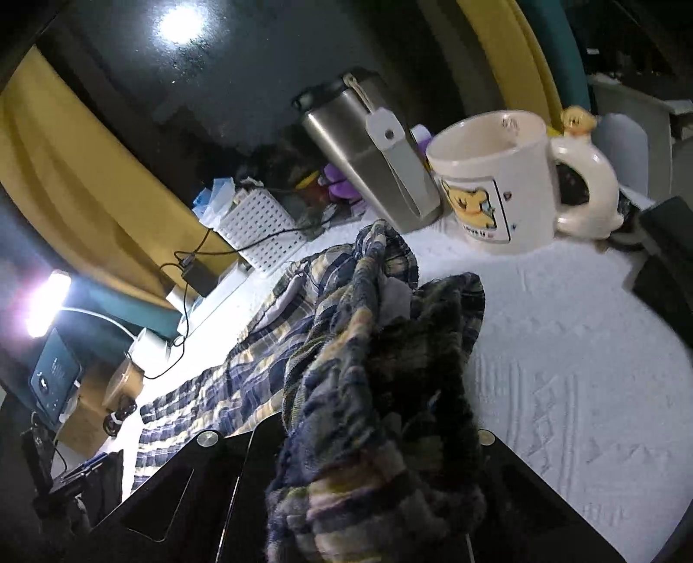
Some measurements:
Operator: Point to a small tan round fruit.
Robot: No small tan round fruit visible.
Operator: Is a bear mug in the frame? Reply YES or NO.
Robot: YES.
Operator: How far back from the lens is point (x=172, y=262) in cm?
Robot: 45
